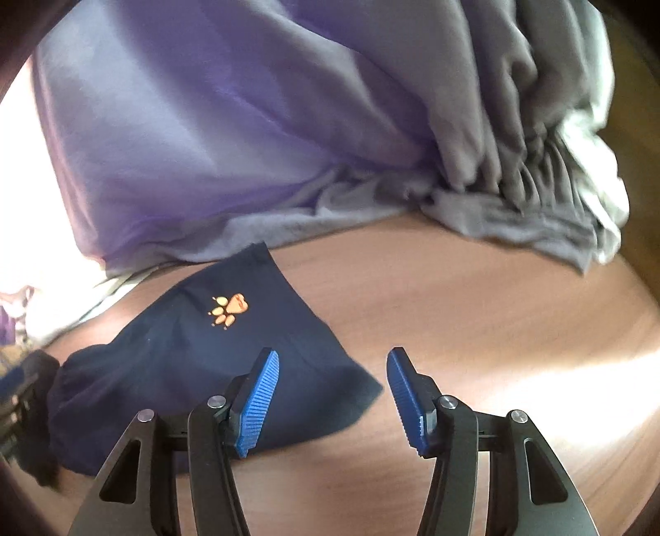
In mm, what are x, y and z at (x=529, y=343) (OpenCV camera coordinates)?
(164, 52, 158)

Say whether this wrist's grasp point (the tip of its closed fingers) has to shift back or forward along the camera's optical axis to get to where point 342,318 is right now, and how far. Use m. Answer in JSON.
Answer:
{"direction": "forward", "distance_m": 0.082}

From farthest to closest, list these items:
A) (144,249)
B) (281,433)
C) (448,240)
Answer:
(144,249)
(448,240)
(281,433)

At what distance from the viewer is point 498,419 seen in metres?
0.068

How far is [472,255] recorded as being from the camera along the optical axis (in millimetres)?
241

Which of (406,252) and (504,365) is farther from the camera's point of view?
(406,252)

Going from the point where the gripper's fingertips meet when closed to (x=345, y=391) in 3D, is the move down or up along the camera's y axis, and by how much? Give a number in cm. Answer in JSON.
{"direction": "down", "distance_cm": 3.9}

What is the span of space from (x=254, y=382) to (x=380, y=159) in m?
0.280

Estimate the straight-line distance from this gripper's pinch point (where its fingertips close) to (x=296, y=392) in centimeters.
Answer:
6.0

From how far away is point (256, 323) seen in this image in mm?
214

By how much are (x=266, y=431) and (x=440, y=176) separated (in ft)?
1.050

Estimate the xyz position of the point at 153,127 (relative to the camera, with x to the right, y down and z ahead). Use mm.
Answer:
(-175, -152, 177)

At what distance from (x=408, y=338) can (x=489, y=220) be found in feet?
0.594

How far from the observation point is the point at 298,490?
114 mm

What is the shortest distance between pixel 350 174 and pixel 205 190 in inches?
7.19

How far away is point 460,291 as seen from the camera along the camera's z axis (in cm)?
21.1

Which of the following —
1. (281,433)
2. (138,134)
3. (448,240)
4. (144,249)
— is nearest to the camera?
(281,433)

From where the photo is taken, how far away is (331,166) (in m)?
0.312

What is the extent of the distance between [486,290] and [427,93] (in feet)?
0.609

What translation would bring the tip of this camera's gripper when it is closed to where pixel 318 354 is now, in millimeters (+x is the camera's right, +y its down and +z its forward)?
(-10, 19, 57)

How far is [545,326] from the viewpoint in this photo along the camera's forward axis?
164 millimetres

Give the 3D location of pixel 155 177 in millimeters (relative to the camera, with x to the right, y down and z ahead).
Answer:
(-191, -112, 218)

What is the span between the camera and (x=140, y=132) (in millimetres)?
172

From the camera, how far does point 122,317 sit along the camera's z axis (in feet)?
0.831

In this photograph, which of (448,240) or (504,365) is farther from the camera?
(448,240)

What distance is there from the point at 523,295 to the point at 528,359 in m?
0.069
